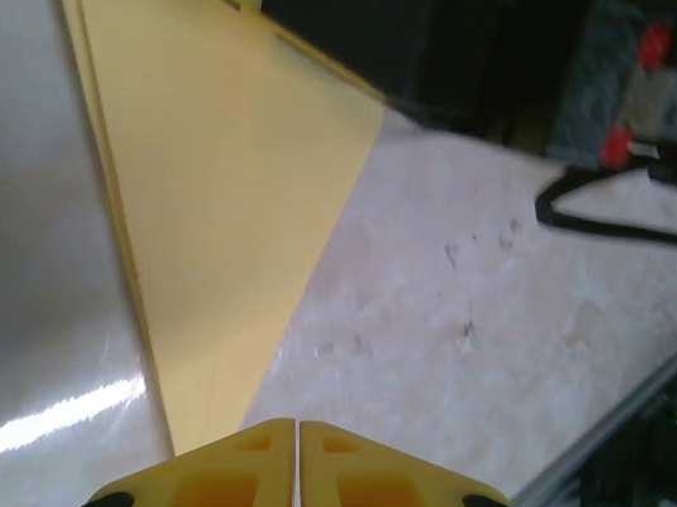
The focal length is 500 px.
In the left-right direction, the yellow paper at <234, 145> is displaced from the claw by 18 millimetres to the left.
For the fingertips to be even with the yellow paper at <234, 145>, the arm must advance 67 millimetres.
On the wrist cam picture, the yellow paper at <234, 145> is away from where the fingers aim, vertically, by 41 millimetres up.
